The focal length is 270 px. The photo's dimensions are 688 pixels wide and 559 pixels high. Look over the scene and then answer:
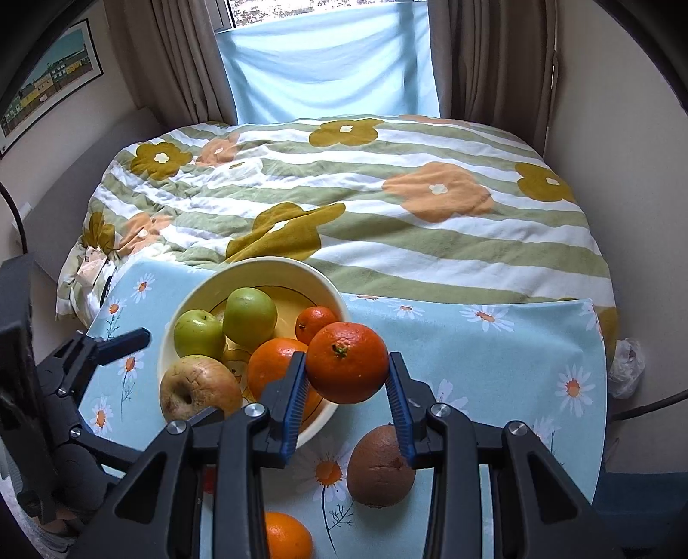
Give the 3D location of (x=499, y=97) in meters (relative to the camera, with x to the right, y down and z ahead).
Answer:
(0.697, -0.884, 0.781)

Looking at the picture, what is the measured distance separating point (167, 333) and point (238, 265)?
0.109 metres

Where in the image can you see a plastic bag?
[626,366]

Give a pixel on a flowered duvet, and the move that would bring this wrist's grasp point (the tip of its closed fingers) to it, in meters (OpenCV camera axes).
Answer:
[387, 207], offset (0.097, -0.236, 0.449)

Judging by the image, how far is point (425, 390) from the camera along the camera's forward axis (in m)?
0.090

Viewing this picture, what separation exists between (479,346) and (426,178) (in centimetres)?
56.5

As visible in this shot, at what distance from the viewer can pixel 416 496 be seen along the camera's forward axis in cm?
15.8

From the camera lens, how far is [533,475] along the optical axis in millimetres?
47

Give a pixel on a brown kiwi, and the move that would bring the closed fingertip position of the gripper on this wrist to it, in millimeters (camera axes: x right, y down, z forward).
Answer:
(381,467), offset (23, 80, 20)

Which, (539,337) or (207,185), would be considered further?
(207,185)

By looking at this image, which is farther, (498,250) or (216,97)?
(216,97)

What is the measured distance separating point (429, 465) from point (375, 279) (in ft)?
1.463

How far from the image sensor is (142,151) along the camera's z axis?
821 mm

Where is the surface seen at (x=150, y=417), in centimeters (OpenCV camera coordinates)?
(-22.2, 14.1, 21.5)

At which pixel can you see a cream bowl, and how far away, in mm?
(327,284), 235 mm

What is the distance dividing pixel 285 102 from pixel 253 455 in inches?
62.39

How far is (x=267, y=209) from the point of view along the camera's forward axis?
67.8 centimetres

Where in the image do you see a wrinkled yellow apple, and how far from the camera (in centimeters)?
(198, 389), 16.0 centimeters

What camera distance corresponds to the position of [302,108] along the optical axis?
117.6cm

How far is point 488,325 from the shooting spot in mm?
234

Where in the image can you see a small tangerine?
(316, 323)

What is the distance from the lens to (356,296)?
0.287m

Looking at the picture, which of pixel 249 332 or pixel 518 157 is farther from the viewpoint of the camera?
pixel 518 157
